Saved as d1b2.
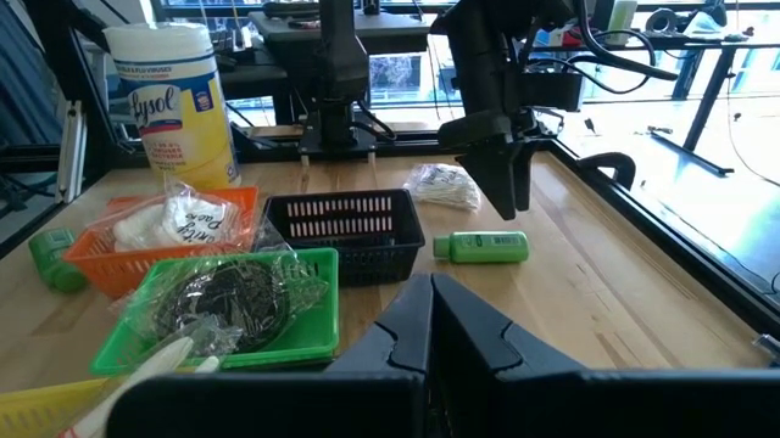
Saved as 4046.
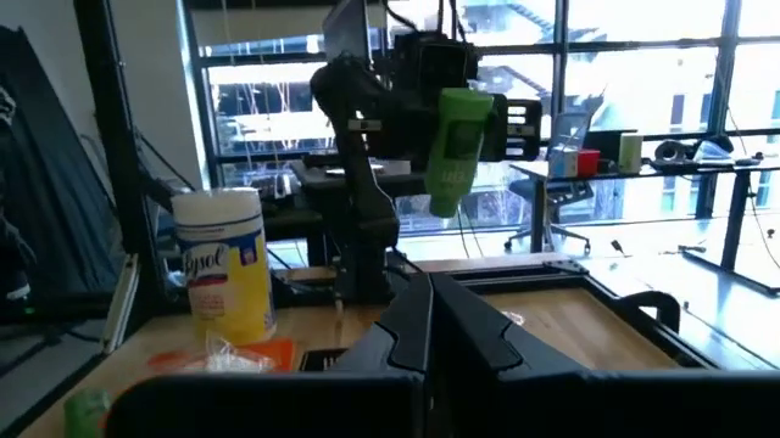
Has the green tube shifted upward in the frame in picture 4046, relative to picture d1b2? yes
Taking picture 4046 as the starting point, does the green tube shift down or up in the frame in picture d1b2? down
